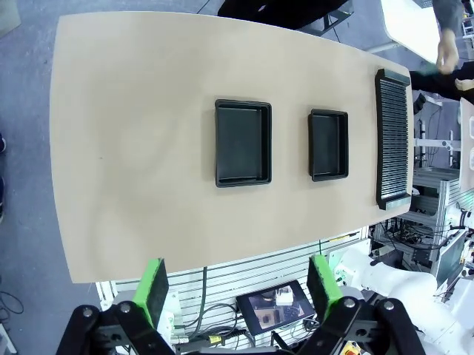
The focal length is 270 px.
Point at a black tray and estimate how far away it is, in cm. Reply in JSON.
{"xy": [242, 143], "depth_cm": 61.5}
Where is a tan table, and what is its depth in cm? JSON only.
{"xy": [133, 186], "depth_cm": 52.9}
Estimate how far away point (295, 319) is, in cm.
79.7
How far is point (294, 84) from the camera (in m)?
0.652
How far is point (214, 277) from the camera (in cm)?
78.9
